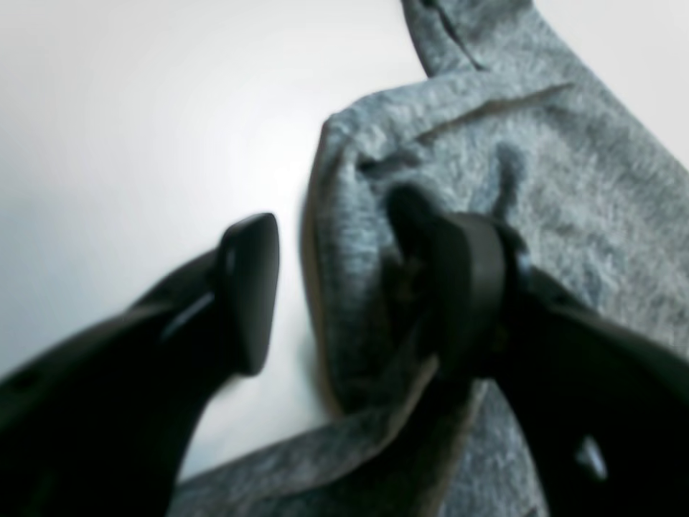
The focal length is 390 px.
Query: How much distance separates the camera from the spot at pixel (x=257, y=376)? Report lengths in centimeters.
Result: 11.0 cm.
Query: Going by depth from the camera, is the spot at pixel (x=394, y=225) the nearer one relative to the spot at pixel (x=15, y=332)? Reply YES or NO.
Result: NO.
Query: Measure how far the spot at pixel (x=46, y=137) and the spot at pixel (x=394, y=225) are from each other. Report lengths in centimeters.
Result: 9.3 cm.
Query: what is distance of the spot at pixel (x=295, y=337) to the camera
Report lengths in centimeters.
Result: 11.6 cm.
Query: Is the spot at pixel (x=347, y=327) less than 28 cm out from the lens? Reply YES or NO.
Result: YES.
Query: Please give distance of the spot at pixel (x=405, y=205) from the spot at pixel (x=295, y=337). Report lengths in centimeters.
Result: 5.1 cm.
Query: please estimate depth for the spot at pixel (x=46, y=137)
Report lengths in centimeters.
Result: 9.8 cm.
